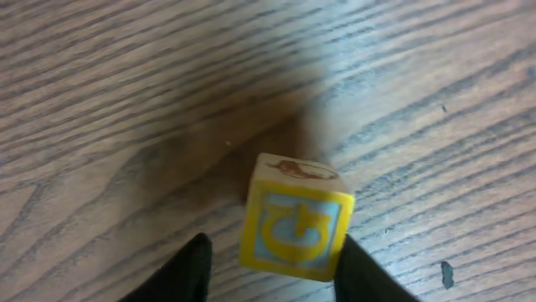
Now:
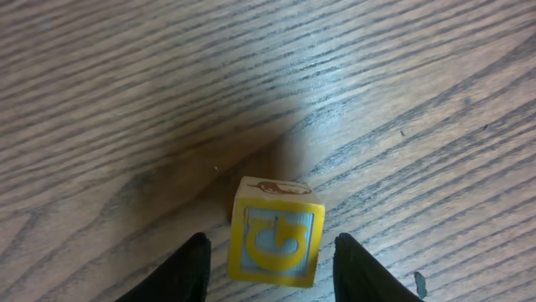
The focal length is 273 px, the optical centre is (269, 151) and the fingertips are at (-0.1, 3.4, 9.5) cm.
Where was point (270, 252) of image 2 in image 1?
[287, 241]
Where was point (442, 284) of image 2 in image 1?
[471, 275]
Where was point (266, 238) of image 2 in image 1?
[285, 227]
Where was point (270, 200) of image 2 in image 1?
[291, 185]
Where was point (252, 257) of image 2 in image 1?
[267, 244]
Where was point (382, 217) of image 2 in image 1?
[411, 202]
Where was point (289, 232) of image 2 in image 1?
[311, 222]
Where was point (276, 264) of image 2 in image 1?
[294, 254]
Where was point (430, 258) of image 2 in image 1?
[461, 248]
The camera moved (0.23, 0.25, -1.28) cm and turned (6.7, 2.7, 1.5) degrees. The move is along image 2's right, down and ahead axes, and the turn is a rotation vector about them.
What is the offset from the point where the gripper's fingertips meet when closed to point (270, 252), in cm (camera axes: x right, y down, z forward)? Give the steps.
Match in image 1: (287, 241)
Lens distortion: small
With the camera's turn undone = (287, 241) rotated by (-6.7, -2.7, -1.5) degrees = (278, 277)
Shift in y = 277 - 252 = 25 px
Pixels from centre = 277 - 151 = 126 px
Depth = (focal length · move down - pixels from centre · move ahead) / shift = (273 · 0.25 - 126 · (-1.28)) / 25 = (68.25 - (-161.28)) / 25 = 229.53 / 25 = 9.2 cm
Right of the camera = (x - centre x) · depth / focal length = (270 - 269) · 9.2 / 273 = 0.0 cm
Down from the camera = (y - centre y) · depth / focal length = (252 - 151) · 9.2 / 273 = 3.4 cm
Offset = (right, down, depth) - fingertips = (0.0, 3.4, 9.2) - (-0.1, 3.4, 9.5) = (0.1, 0.0, -0.3) cm
Would the fingertips close on that exact spot? yes
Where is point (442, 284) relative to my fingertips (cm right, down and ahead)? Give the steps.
Match in image 1: (471, 275)
Lens distortion: small
With the camera's turn undone = (471, 275) rotated by (-6.7, -2.7, -1.5) degrees = (467, 305)
Shift in x = 467 - 442 = 25 px
Pixels from centre = 467 - 269 = 198 px
Depth = (focal length · move right - pixels from centre · move ahead) / shift = (273 · 0.23 - 198 · (-1.28)) / 25 = (62.79 - (-253.44)) / 25 = 316.23 / 25 = 12.6 cm
Right of the camera = (x - centre x) · depth / focal length = (442 - 269) · 12.6 / 273 = 8.0 cm
Down from the camera = (y - centre y) · depth / focal length = (284 - 151) · 12.6 / 273 = 6.1 cm
Offset = (right, down, depth) - fingertips = (8.0, 6.1, 12.6) - (-0.1, 3.4, 9.5) = (8.1, 2.7, 3.1) cm
Would the fingertips close on that exact spot? no
